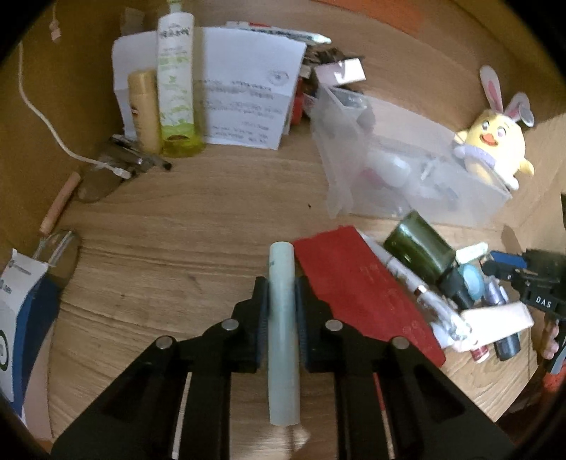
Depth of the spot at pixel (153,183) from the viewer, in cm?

About 18.5 cm

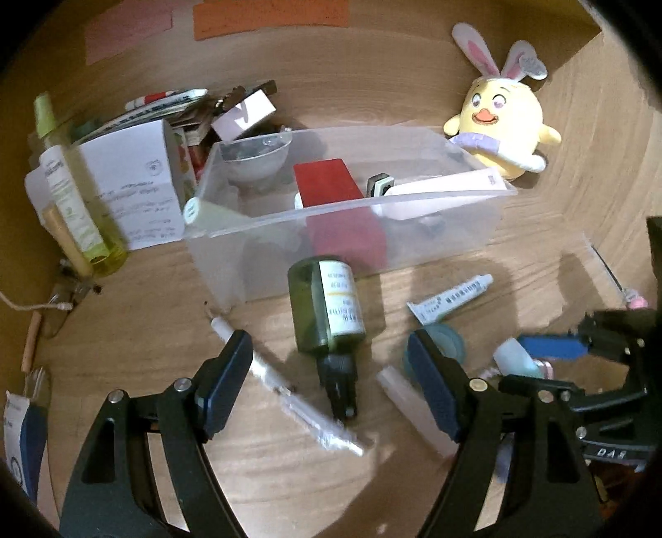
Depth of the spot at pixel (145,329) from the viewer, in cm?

About 16.7 cm

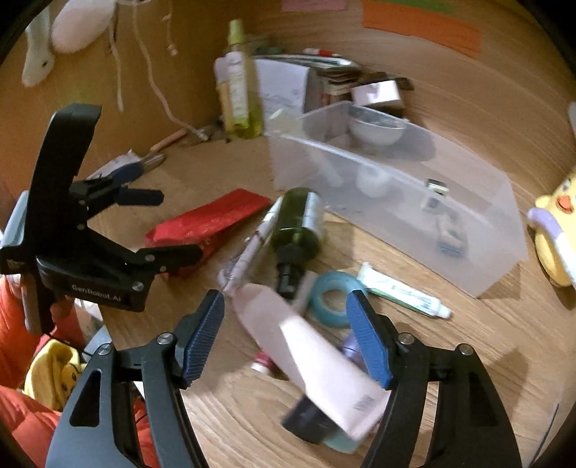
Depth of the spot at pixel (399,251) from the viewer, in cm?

About 19.1 cm

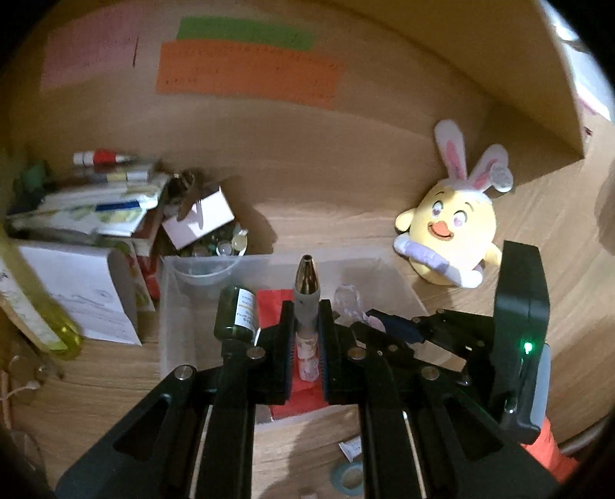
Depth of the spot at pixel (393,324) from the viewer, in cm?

About 18.6 cm

